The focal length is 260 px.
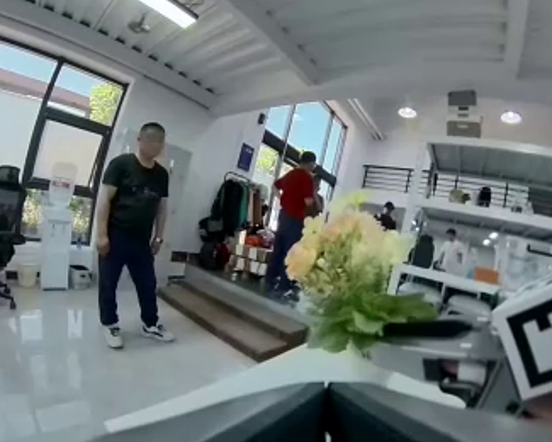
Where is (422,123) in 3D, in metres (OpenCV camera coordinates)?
(4.154, -3.003, 6.640)

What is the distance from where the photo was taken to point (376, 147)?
24.723 ft

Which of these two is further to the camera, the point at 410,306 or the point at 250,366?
the point at 250,366

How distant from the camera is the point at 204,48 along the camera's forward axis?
2729 mm

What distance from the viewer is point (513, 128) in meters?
4.72

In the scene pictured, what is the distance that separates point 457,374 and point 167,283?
3.72m

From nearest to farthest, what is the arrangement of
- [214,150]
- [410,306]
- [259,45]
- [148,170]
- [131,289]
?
1. [410,306]
2. [148,170]
3. [259,45]
4. [131,289]
5. [214,150]

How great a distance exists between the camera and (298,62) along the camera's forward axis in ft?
7.94

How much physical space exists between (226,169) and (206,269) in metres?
1.70

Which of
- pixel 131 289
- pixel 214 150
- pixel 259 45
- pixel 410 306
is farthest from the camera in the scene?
pixel 214 150

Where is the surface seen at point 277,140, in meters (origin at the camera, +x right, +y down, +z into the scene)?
(0.012, -1.709, 5.416)

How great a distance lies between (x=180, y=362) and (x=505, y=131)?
7.95 meters

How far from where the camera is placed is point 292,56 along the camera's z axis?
2.35 meters

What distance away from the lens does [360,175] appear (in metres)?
7.98

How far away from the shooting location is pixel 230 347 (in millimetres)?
2092

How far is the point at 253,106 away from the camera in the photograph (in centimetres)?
342.4

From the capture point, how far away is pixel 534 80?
52.59 inches

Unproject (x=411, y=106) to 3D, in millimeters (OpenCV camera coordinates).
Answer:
(3645, -3321, 6326)

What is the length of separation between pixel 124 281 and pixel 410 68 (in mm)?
3845

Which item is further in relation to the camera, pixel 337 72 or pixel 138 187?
pixel 337 72

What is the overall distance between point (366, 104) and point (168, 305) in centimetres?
697.8

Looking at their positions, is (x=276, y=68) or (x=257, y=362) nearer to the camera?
(x=257, y=362)

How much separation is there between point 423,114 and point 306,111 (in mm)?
3556
